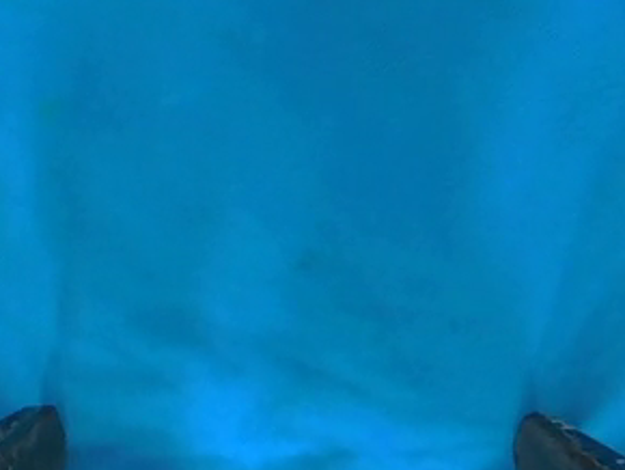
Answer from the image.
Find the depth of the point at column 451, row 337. The range from the camera to the point at column 451, row 337 is 0.143 m.
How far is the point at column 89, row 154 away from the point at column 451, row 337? The point at column 451, row 337 lies at a distance from the point at column 89, row 154 of about 0.066 m.
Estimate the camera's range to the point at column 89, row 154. Along the camera's viewing axis, the point at column 89, row 154 is 0.131 m out.
